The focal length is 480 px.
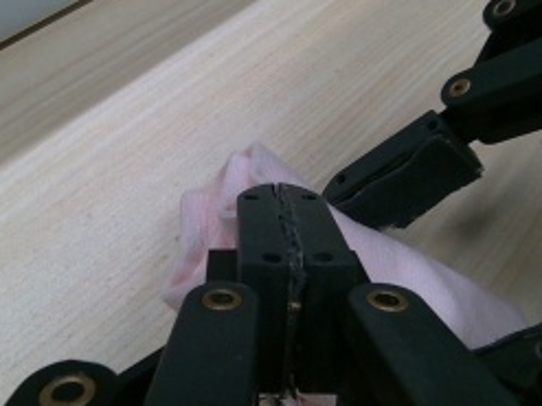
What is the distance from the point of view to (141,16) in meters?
0.182

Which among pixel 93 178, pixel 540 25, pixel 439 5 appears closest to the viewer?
pixel 540 25

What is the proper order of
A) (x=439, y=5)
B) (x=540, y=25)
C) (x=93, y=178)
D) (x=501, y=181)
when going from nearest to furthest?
(x=540, y=25) → (x=93, y=178) → (x=501, y=181) → (x=439, y=5)

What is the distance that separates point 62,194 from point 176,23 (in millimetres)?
84

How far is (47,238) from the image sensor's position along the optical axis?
13.2cm

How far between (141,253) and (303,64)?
0.096 meters

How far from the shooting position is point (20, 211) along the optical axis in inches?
5.31

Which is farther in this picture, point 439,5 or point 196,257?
point 439,5

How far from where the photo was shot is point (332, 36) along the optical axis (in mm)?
192

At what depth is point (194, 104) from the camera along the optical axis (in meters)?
0.164

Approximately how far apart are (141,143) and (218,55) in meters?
0.049

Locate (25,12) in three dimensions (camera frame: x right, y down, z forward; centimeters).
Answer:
(-8.5, -6.6, 15.8)

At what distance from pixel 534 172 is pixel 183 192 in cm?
12.2

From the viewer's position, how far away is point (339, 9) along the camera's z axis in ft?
0.660

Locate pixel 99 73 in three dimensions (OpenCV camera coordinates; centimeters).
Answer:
(-6.1, -4.6, 16.5)

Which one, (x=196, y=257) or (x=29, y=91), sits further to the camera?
(x=29, y=91)

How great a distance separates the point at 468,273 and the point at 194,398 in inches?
4.68

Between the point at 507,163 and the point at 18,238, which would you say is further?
the point at 507,163

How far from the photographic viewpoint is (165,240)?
13.8cm

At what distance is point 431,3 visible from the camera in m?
0.212

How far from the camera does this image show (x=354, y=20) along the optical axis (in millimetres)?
199

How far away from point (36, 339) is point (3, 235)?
0.032 meters

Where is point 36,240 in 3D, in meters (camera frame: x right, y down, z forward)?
(-0.067, 0.011, 0.131)
